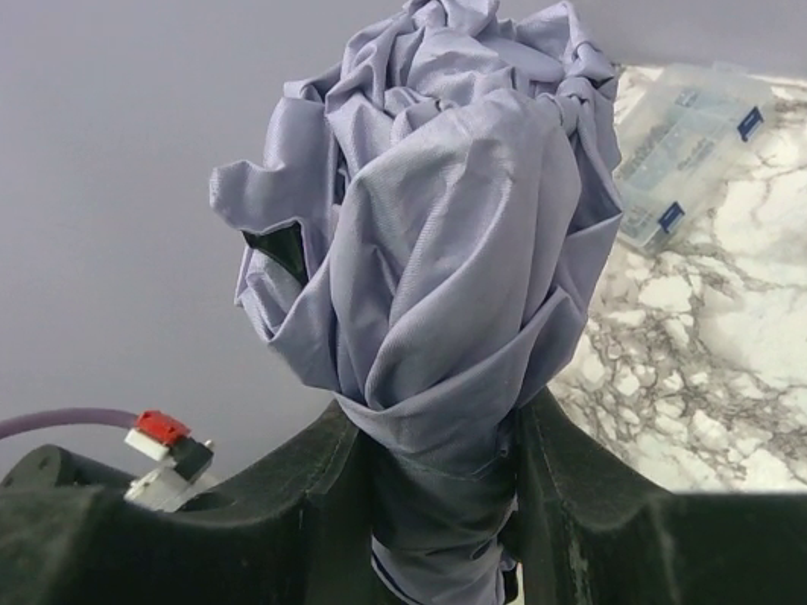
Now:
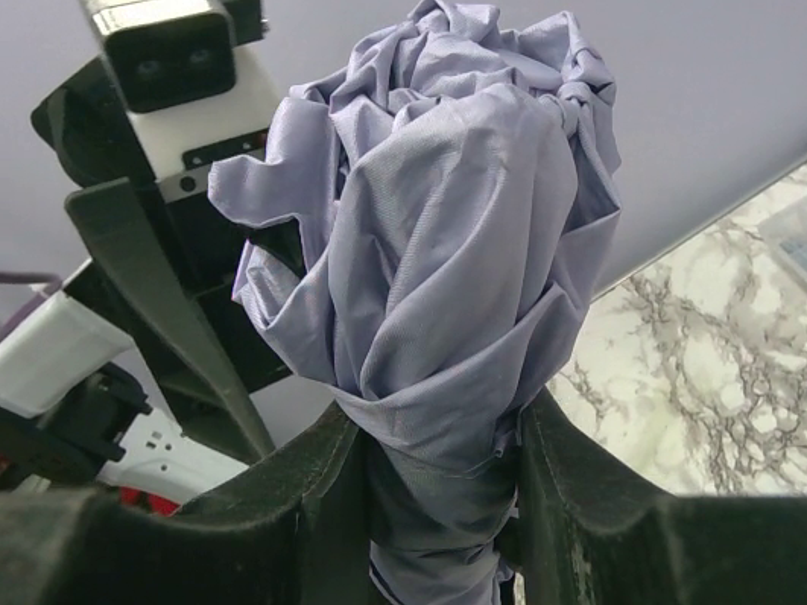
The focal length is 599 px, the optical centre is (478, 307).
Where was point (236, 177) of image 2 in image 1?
moved
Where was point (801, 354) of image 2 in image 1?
[638, 307]
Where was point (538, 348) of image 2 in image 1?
on the gripper
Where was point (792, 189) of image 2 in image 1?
hidden
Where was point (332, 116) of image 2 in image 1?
moved
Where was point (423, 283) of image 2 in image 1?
moved
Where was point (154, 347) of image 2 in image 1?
moved
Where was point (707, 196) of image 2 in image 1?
hidden
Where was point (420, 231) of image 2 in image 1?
moved
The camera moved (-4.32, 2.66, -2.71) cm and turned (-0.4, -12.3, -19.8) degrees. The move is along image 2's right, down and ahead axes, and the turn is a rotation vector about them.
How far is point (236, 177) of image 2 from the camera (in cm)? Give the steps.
Same point in image 1: it moved, so can't triangulate
Depth by eye ~ 10.9 cm
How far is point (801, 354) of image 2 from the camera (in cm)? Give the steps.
Same point in image 1: (638, 307)
Lens distortion: small
Without the rotation = (638, 307) rotated by (0.4, 12.3, 19.8) degrees = (774, 385)
Parallax in y = 385 - 354 = 31 px
Pixels from centre = 385 - 307 = 78 px
Depth = (focal length * move down - pixels from centre * move ahead) / parallax = (599 * 2.66 - 78 * (-2.71)) / 31 = (1593.34 - (-211.38)) / 31 = 1804.72 / 31 = 58.2 cm
